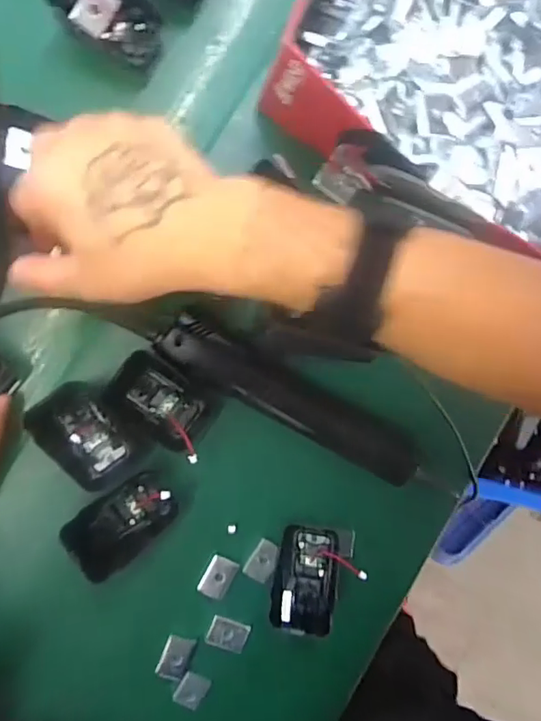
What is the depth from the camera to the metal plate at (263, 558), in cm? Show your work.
Opposite edges: (274, 543), (252, 579)
Physical size across the view ~ 3.0 cm
Size in pixels = sqrt((274 - 252)**2 + (579 - 543)**2) = 42 px
Focal length ~ 550 px
Distance from the camera = focal length * physical size / size in pixels = 550 * 3.0 / 42 = 39.3 cm
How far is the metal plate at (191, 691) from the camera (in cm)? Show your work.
Opposite edges: (200, 675), (182, 706)
Physical size across the view ~ 2.6 cm
Size in pixels = sqrt((200 - 182)**2 + (706 - 675)**2) = 36 px
Distance from the camera = focal length * physical size / size in pixels = 550 * 2.6 / 36 = 39.7 cm
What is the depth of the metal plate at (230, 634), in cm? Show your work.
Opposite edges: (208, 629), (246, 642)
Physical size across the view ~ 2.9 cm
Size in pixels = sqrt((246 - 208)**2 + (642 - 629)**2) = 40 px
Distance from the camera = focal length * physical size / size in pixels = 550 * 2.9 / 40 = 39.9 cm
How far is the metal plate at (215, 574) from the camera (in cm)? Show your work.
Opposite edges: (228, 558), (207, 597)
Physical size across the view ~ 3.1 cm
Size in pixels = sqrt((228 - 207)**2 + (597 - 558)**2) = 44 px
Distance from the camera = focal length * physical size / size in pixels = 550 * 3.1 / 44 = 38.8 cm
